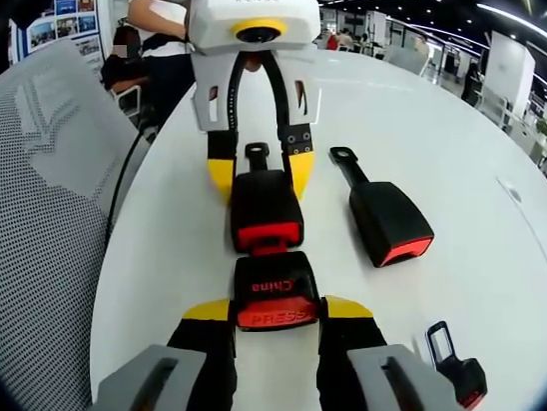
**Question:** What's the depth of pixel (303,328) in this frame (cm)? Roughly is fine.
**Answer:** 12 cm

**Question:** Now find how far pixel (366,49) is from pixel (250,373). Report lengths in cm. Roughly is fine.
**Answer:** 519 cm

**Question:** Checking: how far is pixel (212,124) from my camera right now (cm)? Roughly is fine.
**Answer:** 15 cm

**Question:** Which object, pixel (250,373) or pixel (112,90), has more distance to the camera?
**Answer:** Pixel (112,90)

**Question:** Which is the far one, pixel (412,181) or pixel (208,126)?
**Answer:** Pixel (412,181)

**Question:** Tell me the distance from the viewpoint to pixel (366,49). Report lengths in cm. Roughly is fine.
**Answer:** 335 cm

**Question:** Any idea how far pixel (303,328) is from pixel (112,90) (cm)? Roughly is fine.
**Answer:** 206 cm

